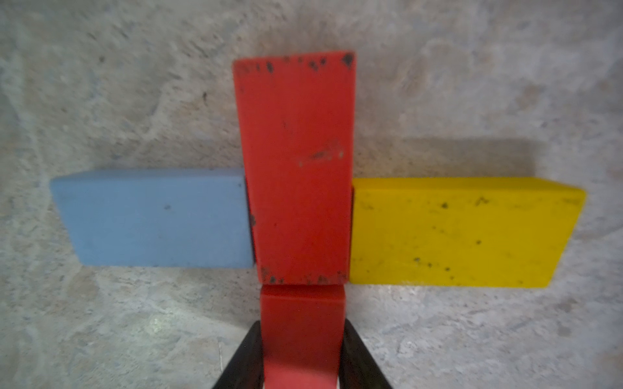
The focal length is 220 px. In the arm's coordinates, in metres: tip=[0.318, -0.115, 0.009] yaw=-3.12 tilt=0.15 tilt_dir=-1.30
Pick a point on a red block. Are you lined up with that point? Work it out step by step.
Red block: pixel (303, 330)
Going straight down, the gripper lands at: (302, 326)
Error right in the image ≈ 0.000 m
Error up in the image ≈ 0.014 m
Image right, in the arm's axes = (cos(yaw), sin(yaw)) = (cos(-3.12), sin(-3.12)) = (-1.000, -0.022)
Image up, in the arm's axes = (-sin(yaw), cos(yaw)) = (0.022, -1.000)
Move = error right * image right + error up * image up = 0.000 * (-1.000, -0.022) + 0.014 * (0.022, -1.000) = (0.000, -0.014) m
Target = tip + move = (0.318, -0.115) + (0.000, -0.014) = (0.318, -0.129) m
Length of the move = sqrt(0.000^2 + (-0.014)^2) = 0.014 m
Lined up (within 0.02 m)? 0.014 < 0.02, so yes
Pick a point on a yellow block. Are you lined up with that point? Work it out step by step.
Yellow block: pixel (465, 232)
Going straight down, the gripper lands at: (302, 326)
Error right in the image ≈ 0.047 m
Error up in the image ≈ 0.050 m
Image right, in the arm's axes = (cos(yaw), sin(yaw)) = (cos(-3.12), sin(-3.12)) = (-1.000, -0.022)
Image up, in the arm's axes = (-sin(yaw), cos(yaw)) = (0.022, -1.000)
Move = error right * image right + error up * image up = 0.047 * (-1.000, -0.022) + 0.050 * (0.022, -1.000) = (-0.046, -0.051) m
Target = tip + move = (0.318, -0.115) + (-0.046, -0.051) = (0.272, -0.166) m
Length of the move = sqrt((-0.046)^2 + (-0.051)^2) = 0.069 m
Lined up (within 0.02 m)? 0.069 >= 0.02, so no
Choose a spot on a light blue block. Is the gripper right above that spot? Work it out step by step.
Light blue block: pixel (152, 219)
Going straight down, the gripper lands at: (302, 326)
Error right in the image ≈ -0.046 m
Error up in the image ≈ 0.052 m
Image right, in the arm's axes = (cos(yaw), sin(yaw)) = (cos(-3.12), sin(-3.12)) = (-1.000, -0.022)
Image up, in the arm's axes = (-sin(yaw), cos(yaw)) = (0.022, -1.000)
Move = error right * image right + error up * image up = -0.046 * (-1.000, -0.022) + 0.052 * (0.022, -1.000) = (0.047, -0.051) m
Target = tip + move = (0.318, -0.115) + (0.047, -0.051) = (0.365, -0.166) m
Length of the move = sqrt(0.047^2 + (-0.051)^2) = 0.069 m
Lined up (within 0.02 m)? 0.069 >= 0.02, so no
